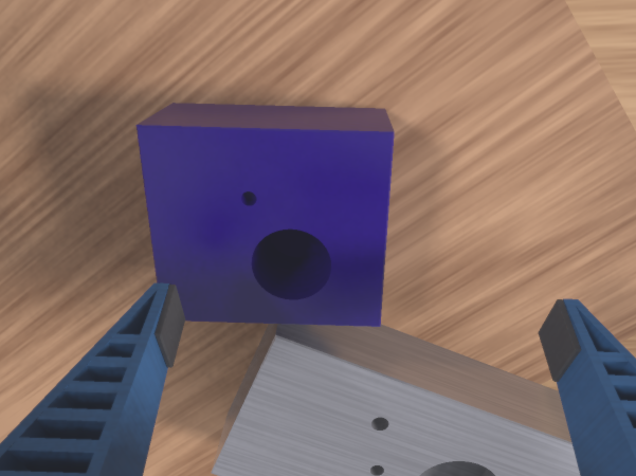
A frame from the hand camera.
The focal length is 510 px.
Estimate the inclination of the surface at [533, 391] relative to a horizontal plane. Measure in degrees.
90

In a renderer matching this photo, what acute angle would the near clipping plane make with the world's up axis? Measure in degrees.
65

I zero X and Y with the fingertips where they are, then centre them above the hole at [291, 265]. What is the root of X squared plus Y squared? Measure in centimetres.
2

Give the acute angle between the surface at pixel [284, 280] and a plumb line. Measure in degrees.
0

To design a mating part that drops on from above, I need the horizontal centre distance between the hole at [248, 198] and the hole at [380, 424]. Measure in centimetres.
10

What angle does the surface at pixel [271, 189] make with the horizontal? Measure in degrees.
0

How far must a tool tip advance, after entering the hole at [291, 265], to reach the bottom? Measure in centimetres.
3

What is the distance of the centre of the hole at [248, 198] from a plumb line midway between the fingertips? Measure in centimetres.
4

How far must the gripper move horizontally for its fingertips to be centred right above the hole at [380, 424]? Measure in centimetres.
6

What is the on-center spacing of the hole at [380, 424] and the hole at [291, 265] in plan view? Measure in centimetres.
7

